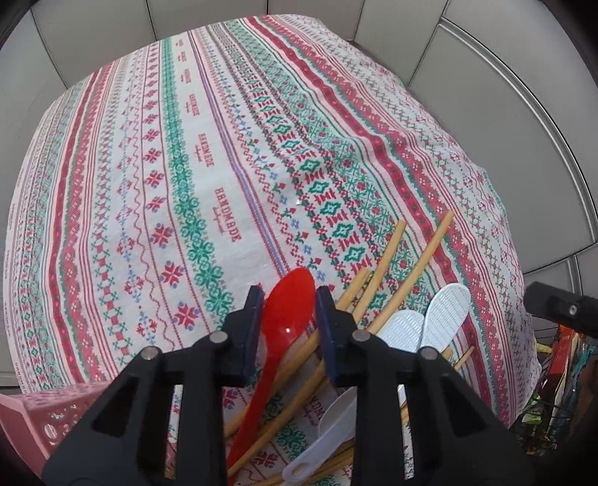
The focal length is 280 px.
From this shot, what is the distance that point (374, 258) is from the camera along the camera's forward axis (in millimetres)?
168

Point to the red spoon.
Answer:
(289, 310)

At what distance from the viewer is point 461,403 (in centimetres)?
4.2

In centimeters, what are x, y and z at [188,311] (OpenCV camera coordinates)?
(-6.3, 4.3, 13.2)

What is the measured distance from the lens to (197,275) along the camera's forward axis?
0.141 m

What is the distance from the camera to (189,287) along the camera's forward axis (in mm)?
138

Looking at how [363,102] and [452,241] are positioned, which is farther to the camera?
[363,102]

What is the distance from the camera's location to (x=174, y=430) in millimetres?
91

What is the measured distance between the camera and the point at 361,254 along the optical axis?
16.8 centimetres

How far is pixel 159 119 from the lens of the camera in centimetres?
19.0

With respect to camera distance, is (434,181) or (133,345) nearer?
(133,345)

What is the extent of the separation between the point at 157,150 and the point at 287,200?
12.4 cm

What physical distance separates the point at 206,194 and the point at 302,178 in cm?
7.4

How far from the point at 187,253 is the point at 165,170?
3.00 inches

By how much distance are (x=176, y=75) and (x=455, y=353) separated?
0.424 meters

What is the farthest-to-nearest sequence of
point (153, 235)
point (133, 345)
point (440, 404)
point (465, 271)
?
1. point (465, 271)
2. point (153, 235)
3. point (133, 345)
4. point (440, 404)

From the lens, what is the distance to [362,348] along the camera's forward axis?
68 mm

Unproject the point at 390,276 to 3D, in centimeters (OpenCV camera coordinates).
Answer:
(7.2, 2.7, 16.6)
